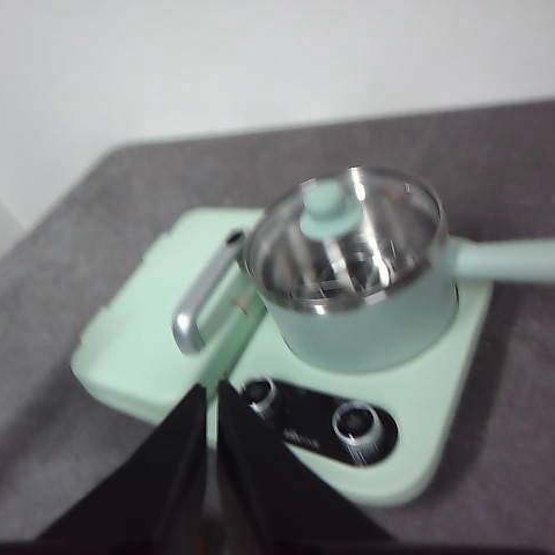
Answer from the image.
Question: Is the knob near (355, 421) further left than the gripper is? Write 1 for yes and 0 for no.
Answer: 0

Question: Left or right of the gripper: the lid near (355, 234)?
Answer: My answer: right.

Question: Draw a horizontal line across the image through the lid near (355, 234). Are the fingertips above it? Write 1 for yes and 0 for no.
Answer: 0.

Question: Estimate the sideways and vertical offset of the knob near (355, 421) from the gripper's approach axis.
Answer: It's 0.10m to the right and 0.16m down in the gripper's frame.

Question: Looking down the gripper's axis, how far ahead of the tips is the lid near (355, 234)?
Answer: The lid near (355, 234) is 0.29m ahead.

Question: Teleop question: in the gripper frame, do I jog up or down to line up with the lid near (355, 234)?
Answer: In the end effector's frame, the vertical direction toward the lid near (355, 234) is down.

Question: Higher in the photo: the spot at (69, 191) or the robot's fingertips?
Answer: In the photo, the spot at (69, 191) appears higher than the robot's fingertips.

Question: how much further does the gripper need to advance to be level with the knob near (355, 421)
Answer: 0.21m.

